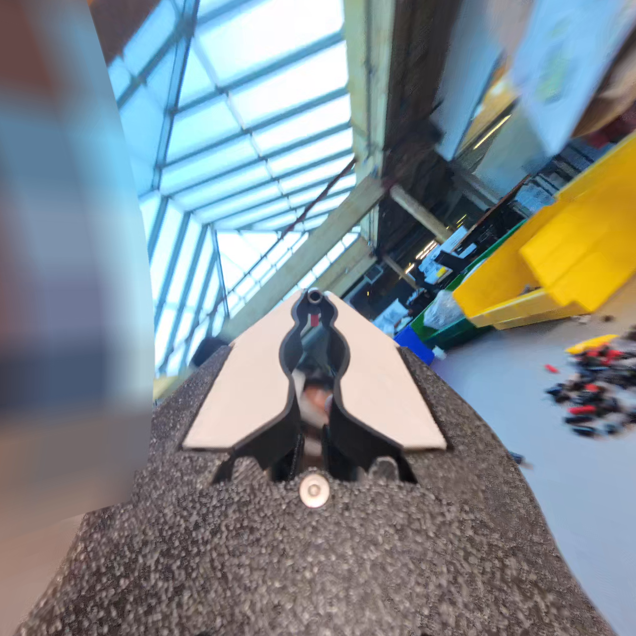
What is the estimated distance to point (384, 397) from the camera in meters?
0.076

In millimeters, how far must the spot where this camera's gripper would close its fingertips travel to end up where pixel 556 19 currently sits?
348

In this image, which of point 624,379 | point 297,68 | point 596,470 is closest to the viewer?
point 596,470

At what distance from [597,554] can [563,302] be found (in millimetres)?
250

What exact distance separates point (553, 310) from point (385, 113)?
5057mm

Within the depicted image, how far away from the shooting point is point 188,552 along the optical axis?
4.4cm

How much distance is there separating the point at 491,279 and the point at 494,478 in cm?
53.1

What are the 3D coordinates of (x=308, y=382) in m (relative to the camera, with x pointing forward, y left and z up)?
(0.236, 0.009, -0.057)

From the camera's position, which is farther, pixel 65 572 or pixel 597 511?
pixel 597 511

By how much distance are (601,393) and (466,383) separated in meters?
0.224

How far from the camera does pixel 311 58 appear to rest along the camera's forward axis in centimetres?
390.6

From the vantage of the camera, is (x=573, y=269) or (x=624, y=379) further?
(x=573, y=269)

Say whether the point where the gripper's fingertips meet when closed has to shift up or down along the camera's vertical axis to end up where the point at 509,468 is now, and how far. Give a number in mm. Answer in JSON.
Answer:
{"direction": "down", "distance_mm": 48}

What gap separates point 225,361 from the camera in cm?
8.7

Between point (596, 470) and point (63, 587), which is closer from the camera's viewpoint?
point (63, 587)

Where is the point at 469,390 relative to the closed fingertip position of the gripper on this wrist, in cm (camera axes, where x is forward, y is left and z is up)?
(22.2, -21.3, -11.7)

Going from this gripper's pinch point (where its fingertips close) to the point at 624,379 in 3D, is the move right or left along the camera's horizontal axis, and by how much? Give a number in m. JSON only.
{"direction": "right", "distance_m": 0.214}

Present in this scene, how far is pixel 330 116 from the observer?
16.089 feet

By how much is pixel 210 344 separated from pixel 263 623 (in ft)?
0.866

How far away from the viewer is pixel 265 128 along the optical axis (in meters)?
4.611

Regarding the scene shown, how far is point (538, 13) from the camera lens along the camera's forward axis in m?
0.260

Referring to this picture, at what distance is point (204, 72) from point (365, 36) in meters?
2.165

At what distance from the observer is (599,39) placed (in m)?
0.206

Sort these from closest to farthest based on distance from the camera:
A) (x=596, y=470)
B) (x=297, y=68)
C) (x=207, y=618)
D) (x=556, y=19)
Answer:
(x=207, y=618) → (x=596, y=470) → (x=556, y=19) → (x=297, y=68)

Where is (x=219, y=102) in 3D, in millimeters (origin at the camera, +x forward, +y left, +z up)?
(4004, 1479, 3233)

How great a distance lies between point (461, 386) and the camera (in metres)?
0.413

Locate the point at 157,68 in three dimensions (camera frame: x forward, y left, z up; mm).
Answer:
(3333, 2009, 3118)
